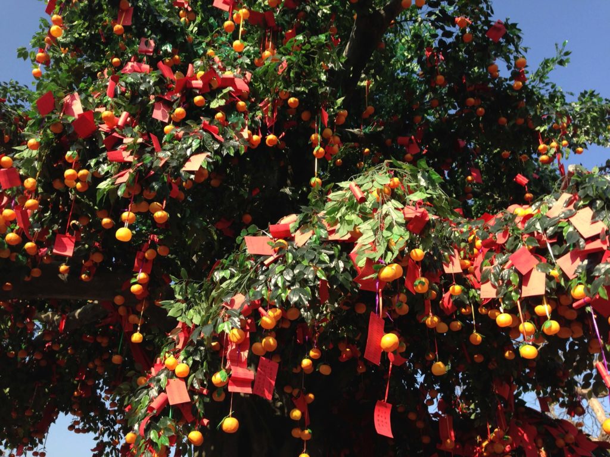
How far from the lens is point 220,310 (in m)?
2.70

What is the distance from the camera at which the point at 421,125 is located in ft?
15.2

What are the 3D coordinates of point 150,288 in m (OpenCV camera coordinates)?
(-1.08, 0.42, 3.64)

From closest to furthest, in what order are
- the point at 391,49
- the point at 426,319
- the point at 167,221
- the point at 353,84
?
the point at 426,319
the point at 167,221
the point at 353,84
the point at 391,49

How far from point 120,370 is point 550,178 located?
15.2 ft

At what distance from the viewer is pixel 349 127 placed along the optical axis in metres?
5.02

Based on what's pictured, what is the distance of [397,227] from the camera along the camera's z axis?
7.61 feet

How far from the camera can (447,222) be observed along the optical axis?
280cm

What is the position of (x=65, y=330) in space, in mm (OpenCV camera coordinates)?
(-1965, 839, 4270)

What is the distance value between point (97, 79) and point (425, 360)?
354 centimetres

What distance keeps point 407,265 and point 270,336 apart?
0.83 metres

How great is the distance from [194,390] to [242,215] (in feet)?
5.08

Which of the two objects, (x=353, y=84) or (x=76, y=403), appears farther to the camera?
(x=76, y=403)

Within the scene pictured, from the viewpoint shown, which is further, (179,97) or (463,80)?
(463,80)

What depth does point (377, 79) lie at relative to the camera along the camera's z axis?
4.71 metres

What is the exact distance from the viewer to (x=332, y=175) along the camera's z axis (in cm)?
476

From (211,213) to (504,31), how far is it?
2860mm

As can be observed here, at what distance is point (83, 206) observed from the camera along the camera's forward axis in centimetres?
341

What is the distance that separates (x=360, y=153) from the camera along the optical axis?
4.88 meters

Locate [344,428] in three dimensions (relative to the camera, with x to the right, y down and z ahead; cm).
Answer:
(37, 191, 497)

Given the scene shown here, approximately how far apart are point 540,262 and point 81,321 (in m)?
3.63

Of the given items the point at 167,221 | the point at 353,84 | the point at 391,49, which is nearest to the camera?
the point at 167,221

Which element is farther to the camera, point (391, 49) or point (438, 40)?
point (391, 49)
